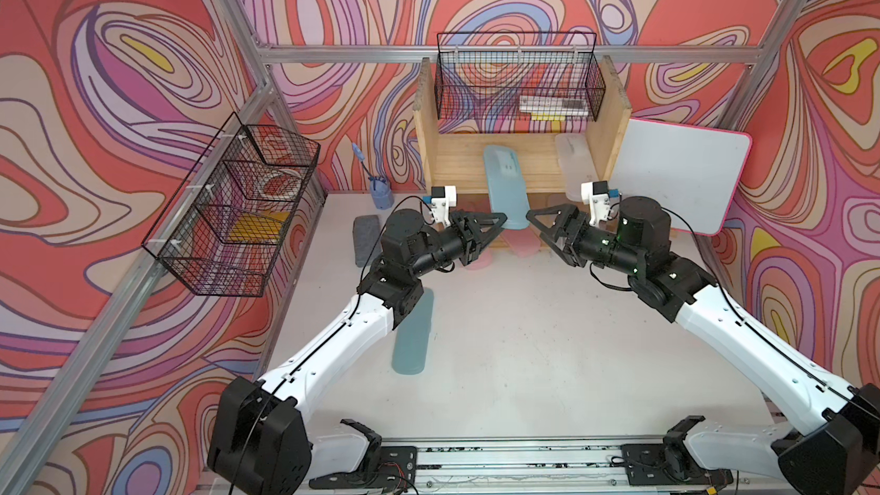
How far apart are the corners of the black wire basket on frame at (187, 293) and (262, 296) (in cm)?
13.0
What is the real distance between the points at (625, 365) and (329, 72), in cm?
100.6
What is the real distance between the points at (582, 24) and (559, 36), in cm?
5.8
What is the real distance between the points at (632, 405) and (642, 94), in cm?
76.4
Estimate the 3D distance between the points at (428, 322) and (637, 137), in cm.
71.7
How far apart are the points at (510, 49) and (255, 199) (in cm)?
66.4
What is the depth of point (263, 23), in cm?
87.2
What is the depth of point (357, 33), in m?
0.903
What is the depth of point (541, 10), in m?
0.875
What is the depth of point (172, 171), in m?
0.681
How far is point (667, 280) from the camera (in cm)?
53.1
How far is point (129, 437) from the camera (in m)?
0.597
